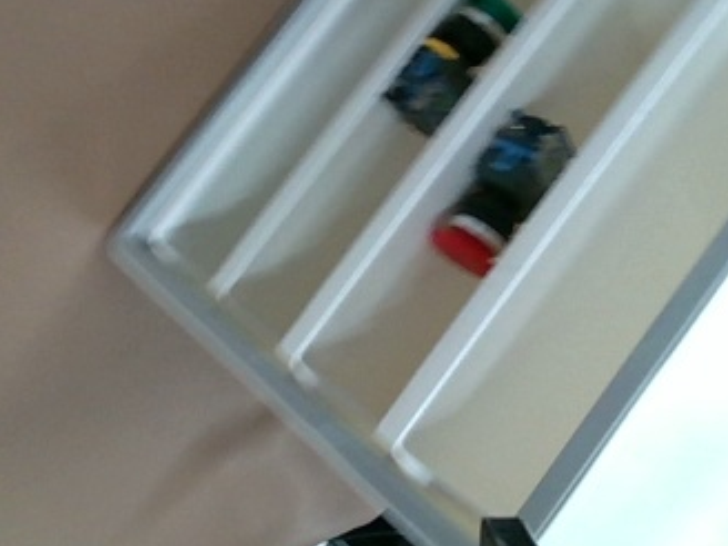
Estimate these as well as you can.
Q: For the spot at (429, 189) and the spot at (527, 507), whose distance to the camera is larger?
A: spot at (429, 189)
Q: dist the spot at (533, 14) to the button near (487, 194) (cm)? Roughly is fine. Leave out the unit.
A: 9
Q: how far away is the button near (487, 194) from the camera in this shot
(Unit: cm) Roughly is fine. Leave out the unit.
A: 42
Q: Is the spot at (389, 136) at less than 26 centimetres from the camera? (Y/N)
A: N
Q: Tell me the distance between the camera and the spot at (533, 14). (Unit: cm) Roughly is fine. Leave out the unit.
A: 41
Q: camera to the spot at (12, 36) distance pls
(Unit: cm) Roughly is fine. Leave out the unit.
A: 39
